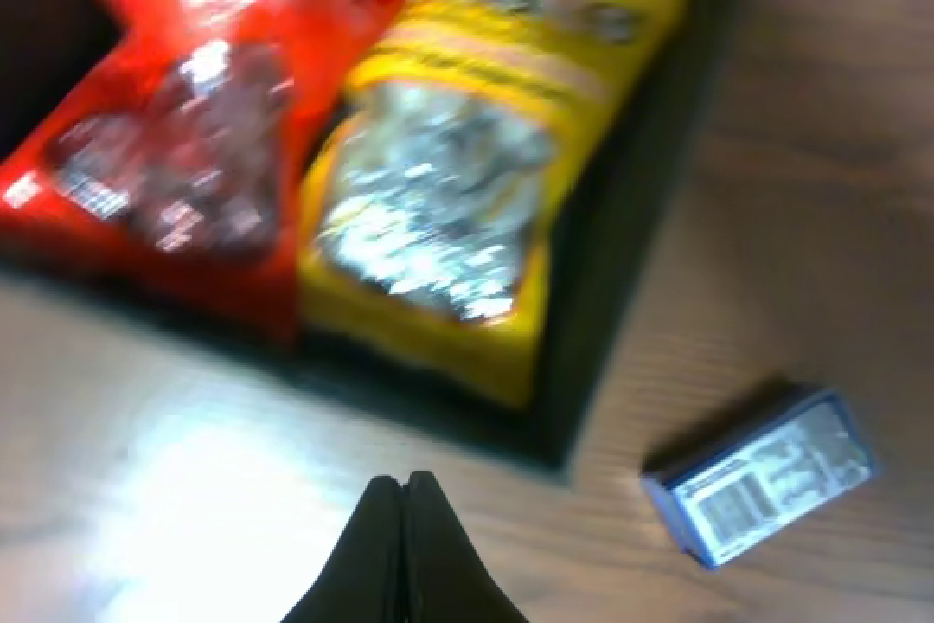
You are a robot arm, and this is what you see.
<question>will need to grip the barcode, how wide is it</question>
<answer>Looks like 2.4cm.</answer>
